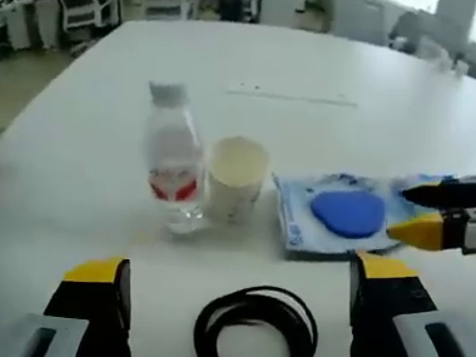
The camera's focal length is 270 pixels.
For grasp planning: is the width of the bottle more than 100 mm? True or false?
False

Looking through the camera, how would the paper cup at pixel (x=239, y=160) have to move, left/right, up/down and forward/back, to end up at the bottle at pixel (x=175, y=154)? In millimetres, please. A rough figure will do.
53 mm left / 8 mm up / 62 mm back

